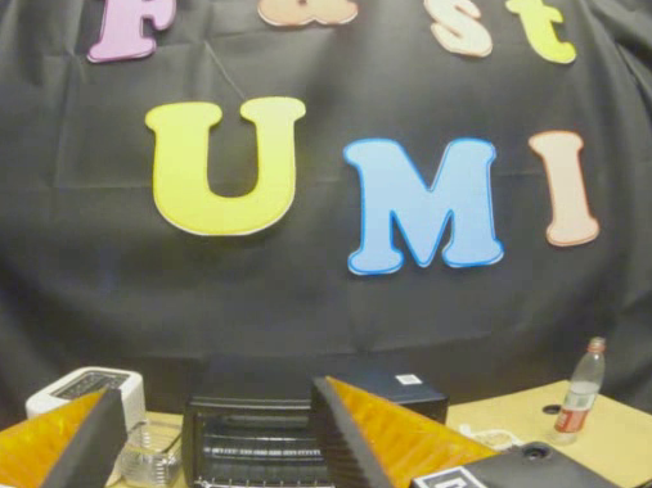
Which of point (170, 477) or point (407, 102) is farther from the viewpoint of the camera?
point (407, 102)

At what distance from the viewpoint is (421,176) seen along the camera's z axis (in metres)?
0.895

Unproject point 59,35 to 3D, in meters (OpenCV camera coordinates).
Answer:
(-0.688, -0.653, 0.808)

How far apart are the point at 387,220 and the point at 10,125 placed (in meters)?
0.943

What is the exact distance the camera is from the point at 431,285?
2.828ft

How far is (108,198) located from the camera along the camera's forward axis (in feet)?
2.565

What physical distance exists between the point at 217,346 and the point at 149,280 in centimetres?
20.9

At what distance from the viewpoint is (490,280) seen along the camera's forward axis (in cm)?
88.3

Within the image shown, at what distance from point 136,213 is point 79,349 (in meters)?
0.371

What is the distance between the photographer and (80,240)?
761mm

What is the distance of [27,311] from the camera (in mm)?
737

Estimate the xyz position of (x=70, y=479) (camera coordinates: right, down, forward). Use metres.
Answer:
(-0.059, 0.074, 0.076)

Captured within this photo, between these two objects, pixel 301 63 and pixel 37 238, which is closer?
pixel 37 238

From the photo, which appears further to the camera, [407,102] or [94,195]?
[407,102]

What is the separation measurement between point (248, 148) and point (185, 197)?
18.2 centimetres

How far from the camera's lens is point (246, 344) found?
2.624 feet

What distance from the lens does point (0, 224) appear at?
71.3 centimetres

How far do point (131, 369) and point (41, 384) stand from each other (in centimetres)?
25.7

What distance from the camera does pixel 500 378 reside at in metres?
0.872

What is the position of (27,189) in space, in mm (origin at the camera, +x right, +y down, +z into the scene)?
(-666, -133, 744)

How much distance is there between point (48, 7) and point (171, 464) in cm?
135.2
